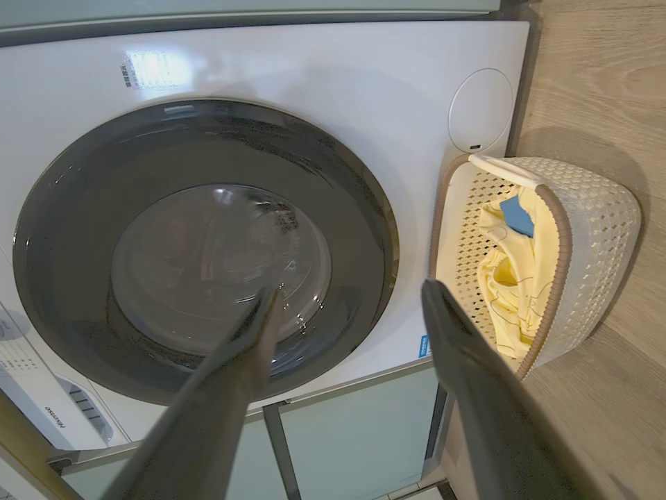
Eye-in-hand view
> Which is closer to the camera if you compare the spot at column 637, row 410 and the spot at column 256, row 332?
spot at column 256, row 332
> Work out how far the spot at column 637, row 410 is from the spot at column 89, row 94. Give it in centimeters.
73.7
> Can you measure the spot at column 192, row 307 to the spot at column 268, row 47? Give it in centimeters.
36.2
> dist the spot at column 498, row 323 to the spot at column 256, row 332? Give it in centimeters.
50.1
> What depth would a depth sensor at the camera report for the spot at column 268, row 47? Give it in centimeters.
35.9
